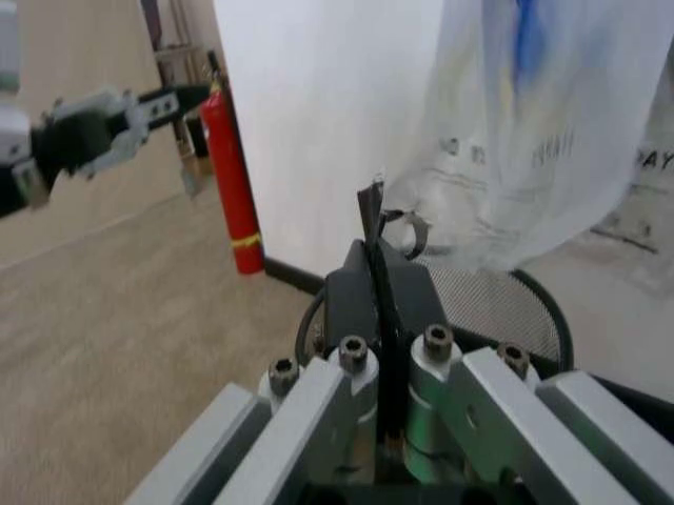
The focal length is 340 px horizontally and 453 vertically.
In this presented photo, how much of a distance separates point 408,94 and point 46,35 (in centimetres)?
180.6

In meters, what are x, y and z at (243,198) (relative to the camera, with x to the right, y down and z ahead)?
(-0.270, -0.130, 1.039)

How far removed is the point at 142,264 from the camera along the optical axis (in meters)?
1.342

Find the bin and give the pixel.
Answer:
[495, 305]

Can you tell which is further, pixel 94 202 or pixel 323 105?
pixel 94 202

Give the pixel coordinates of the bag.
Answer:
[548,158]

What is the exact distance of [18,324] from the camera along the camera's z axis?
114.3 centimetres

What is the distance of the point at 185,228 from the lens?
1585mm

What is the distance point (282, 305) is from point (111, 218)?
1388 millimetres

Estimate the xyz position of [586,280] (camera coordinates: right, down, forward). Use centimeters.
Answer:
(35.4, 2.6, 47.1)

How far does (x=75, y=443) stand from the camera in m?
0.670

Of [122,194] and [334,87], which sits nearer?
[334,87]

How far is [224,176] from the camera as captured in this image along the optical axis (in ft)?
3.358

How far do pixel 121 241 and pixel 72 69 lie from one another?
65.7cm

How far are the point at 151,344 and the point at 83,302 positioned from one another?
1.547 feet

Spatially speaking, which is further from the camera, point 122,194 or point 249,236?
point 122,194

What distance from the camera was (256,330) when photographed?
2.813 ft

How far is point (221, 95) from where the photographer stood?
37.88 inches

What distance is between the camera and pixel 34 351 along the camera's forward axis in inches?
38.58
